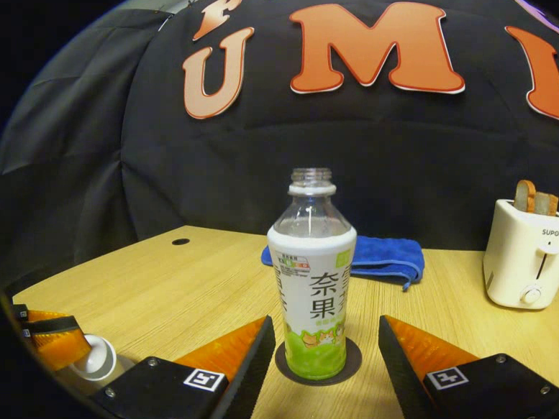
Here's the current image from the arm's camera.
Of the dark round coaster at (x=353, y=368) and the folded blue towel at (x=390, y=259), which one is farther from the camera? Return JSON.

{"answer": "folded blue towel"}

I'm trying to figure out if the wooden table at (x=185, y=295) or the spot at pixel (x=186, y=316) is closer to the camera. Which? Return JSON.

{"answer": "spot at pixel (x=186, y=316)"}

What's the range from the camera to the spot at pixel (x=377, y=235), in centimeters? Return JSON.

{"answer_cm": 47.2}

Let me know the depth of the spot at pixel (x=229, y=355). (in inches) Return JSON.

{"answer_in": 3.7}

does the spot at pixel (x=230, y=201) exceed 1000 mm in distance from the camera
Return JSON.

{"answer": false}

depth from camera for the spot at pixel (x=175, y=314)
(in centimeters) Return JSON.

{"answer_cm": 29.3}

